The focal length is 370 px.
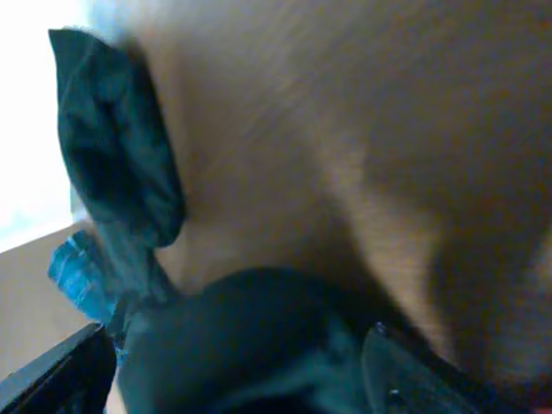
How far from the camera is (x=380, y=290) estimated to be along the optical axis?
0.16 m

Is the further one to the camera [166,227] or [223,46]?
[166,227]

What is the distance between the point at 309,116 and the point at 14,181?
28.92 inches

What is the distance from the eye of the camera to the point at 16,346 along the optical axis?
0.95 m

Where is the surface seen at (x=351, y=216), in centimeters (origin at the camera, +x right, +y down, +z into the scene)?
(3.0, 0.4, 15.5)

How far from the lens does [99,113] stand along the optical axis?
0.813ft

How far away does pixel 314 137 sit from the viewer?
0.503 feet

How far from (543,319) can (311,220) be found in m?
0.09

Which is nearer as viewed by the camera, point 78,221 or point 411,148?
point 411,148

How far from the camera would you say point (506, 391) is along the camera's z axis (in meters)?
0.13

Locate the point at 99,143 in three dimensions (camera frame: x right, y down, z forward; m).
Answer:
(-0.129, -0.047, 0.260)

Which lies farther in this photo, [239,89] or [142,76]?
[142,76]

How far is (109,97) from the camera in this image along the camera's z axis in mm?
245

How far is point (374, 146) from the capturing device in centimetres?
13.3

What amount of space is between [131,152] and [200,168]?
0.199 feet

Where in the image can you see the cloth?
(240,335)

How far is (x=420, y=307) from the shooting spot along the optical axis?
5.73 inches

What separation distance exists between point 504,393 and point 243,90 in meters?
0.16
